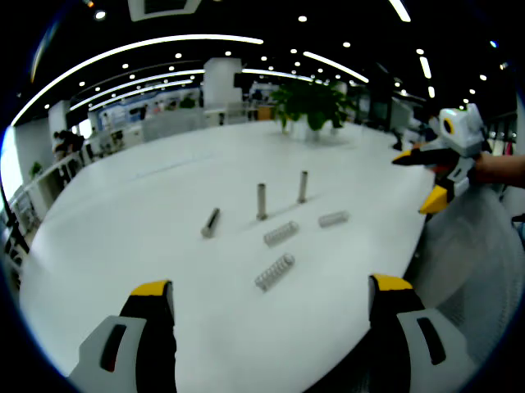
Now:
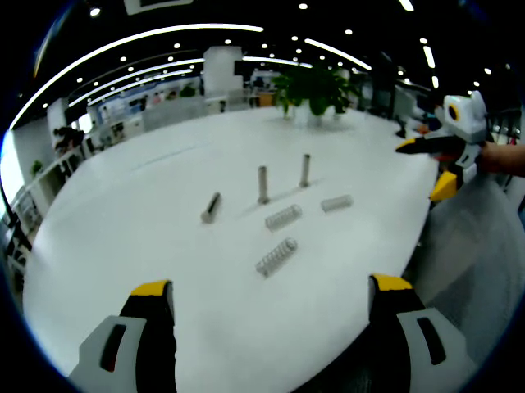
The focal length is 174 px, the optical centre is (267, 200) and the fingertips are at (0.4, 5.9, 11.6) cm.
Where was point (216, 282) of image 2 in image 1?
[216, 295]
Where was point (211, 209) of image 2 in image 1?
[210, 224]
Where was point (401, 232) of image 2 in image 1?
[397, 244]
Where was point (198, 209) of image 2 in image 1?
[198, 224]
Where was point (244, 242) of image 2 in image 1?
[243, 257]
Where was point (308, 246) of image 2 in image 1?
[305, 260]
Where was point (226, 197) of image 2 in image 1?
[225, 213]
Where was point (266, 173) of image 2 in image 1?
[264, 190]
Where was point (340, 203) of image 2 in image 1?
[337, 219]
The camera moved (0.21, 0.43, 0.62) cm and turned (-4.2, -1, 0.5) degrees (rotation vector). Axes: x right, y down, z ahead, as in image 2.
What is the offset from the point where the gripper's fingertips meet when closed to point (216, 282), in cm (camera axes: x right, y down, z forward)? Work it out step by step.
Same point in image 1: (216, 295)
Lens distortion: too large to triangulate
Estimated depth ≈ 16.2 cm
Right of the camera ≈ -5.3 cm
Down from the camera ≈ 8.5 cm
Offset = (right, down, depth) - fingertips = (-5.3, 8.5, 16.2) - (0.4, 5.9, 11.6) = (-5.7, 2.6, 4.6) cm
Between the fingers? no
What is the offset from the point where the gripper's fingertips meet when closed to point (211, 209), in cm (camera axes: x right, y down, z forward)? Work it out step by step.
Same point in image 1: (210, 224)
Lens distortion: small
Corrected for the turn = (210, 224) rotated by (4.2, 1, -0.5) degrees = (214, 211)
Shift in x = 214 - 211 = 3 px, too small to triangulate
Estimated depth ≈ 23.9 cm
Right of the camera ≈ -8.0 cm
Down from the camera ≈ 1.2 cm
Offset = (right, down, depth) - fingertips = (-8.0, 1.2, 23.9) - (0.4, 5.9, 11.6) = (-8.4, -4.7, 12.3) cm
Between the fingers? no
